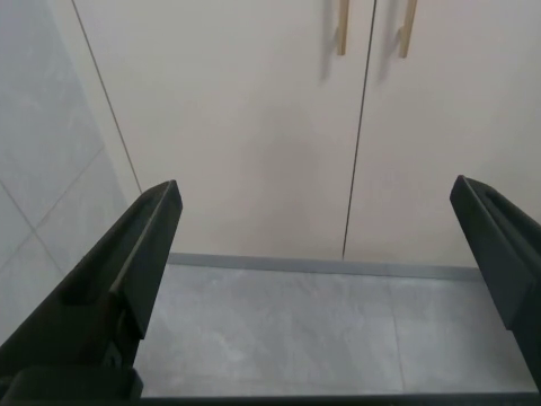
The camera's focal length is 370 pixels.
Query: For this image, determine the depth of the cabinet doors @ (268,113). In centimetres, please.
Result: Roughly 59.6 centimetres.
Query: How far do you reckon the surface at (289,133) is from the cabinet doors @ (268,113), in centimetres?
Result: Just about 5.0 centimetres.
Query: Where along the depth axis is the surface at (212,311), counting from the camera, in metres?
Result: The surface at (212,311) sits about 0.889 metres away.
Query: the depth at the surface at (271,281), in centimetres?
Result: The depth is 94.1 centimetres.
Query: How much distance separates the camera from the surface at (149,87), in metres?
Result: The surface at (149,87) sits about 0.584 metres away.
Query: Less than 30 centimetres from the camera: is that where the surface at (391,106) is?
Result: no
